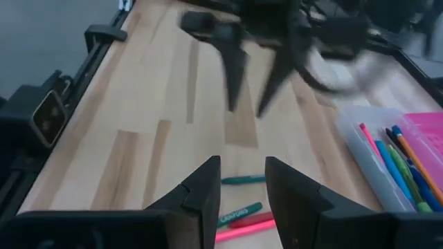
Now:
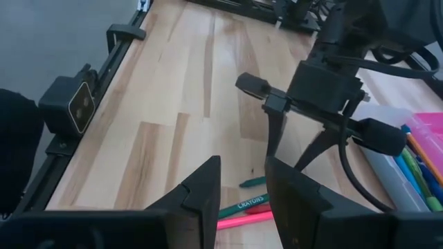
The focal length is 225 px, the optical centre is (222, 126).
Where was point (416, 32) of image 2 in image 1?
moved
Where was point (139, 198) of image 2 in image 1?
hidden
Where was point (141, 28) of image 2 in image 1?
[122, 28]
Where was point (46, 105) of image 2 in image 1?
[5, 118]
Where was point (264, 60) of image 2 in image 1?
[252, 61]
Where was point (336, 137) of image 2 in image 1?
moved
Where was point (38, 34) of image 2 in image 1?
[23, 33]
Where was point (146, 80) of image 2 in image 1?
[125, 85]
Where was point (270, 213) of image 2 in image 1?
[256, 225]
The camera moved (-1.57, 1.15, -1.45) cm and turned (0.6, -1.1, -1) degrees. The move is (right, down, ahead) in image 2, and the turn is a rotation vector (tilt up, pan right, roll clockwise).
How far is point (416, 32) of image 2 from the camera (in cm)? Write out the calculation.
Match in image 1: it moved, so can't triangulate
Depth by eye ≈ 17.1 cm
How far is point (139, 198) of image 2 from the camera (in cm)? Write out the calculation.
Match in image 1: hidden, so can't triangulate
Depth by eye ≈ 22.1 cm
